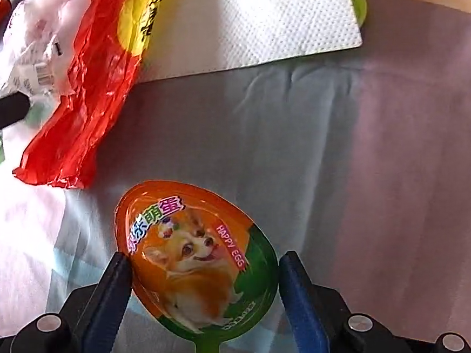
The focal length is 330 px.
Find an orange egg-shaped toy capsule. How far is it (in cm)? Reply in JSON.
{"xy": [197, 262], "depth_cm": 10.4}
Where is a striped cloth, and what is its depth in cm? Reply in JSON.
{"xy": [453, 164], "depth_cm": 12.6}
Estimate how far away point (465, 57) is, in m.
0.131
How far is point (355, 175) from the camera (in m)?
0.143
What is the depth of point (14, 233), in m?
0.209
